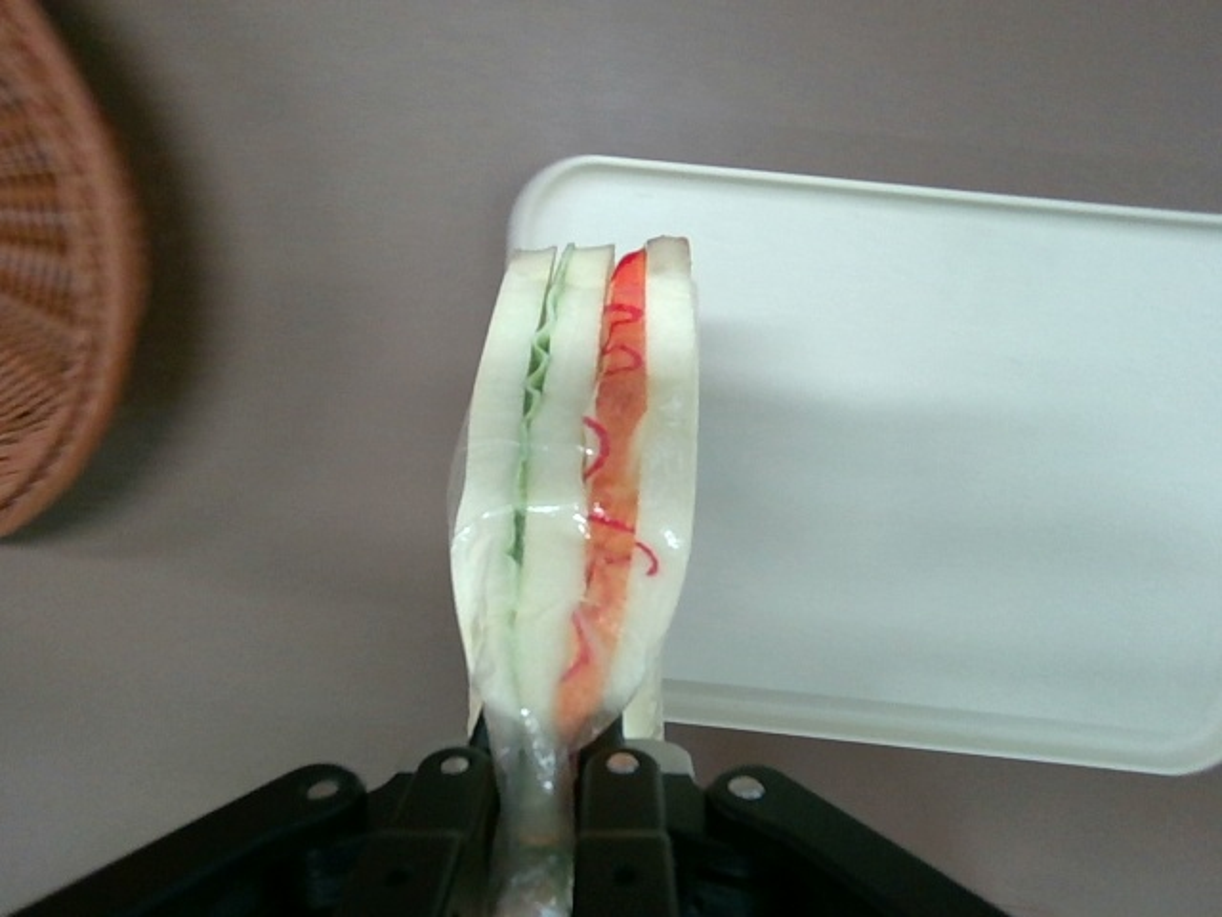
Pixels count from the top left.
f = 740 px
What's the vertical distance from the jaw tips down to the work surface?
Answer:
The tips are 0.197m up.
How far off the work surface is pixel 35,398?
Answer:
Its height is 0.018m.
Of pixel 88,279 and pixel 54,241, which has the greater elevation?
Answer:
It's pixel 88,279.
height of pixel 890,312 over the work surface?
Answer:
Its height is 0.000m.
